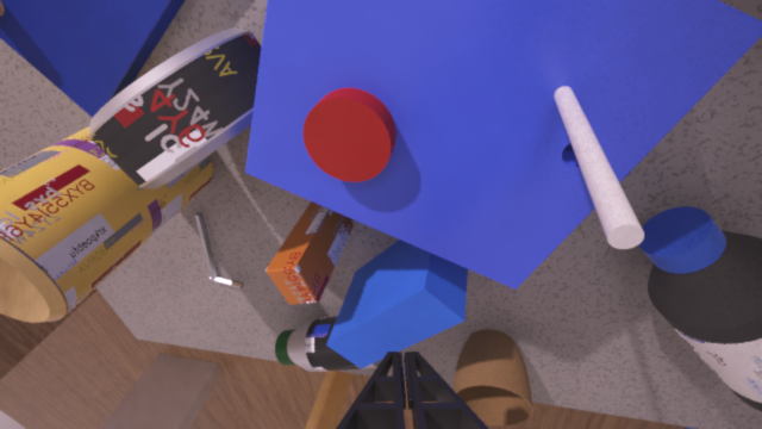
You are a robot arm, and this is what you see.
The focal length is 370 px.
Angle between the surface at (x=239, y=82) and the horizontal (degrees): 72
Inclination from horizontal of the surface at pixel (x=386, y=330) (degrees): 0
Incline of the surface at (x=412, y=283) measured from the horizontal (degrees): 90
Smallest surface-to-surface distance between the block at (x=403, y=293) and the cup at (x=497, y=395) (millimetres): 64
